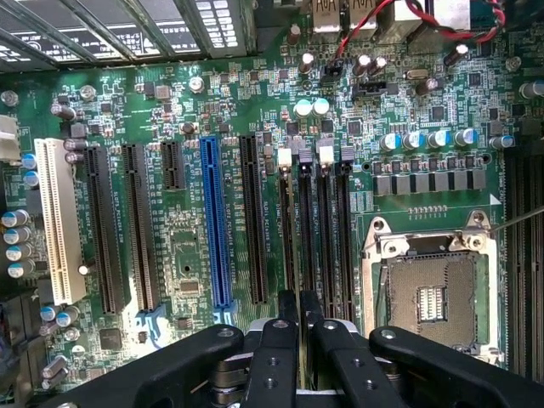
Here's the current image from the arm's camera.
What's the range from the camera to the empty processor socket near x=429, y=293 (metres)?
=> 0.188 m.
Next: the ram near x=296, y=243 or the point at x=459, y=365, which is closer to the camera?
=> The point at x=459, y=365.
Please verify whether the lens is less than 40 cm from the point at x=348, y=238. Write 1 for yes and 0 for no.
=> 1
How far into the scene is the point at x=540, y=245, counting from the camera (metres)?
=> 0.185 m.
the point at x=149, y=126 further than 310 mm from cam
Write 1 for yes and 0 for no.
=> 0
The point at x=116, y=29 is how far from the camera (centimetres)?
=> 17.8 cm.
